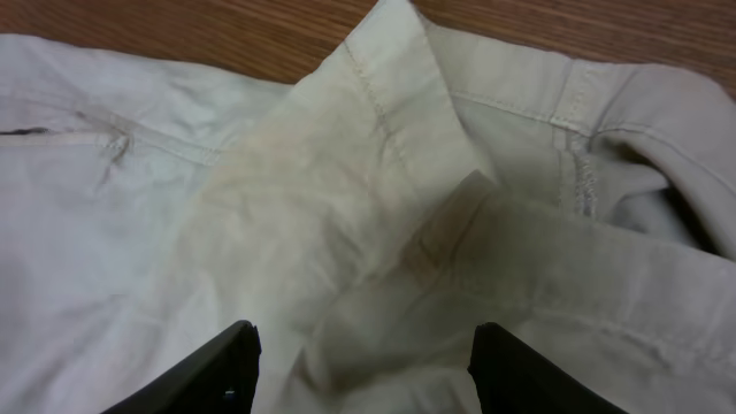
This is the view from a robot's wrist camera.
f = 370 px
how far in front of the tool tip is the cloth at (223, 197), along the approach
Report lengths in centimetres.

8.8 centimetres.

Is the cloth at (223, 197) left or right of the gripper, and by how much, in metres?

Left: 0.067 metres.

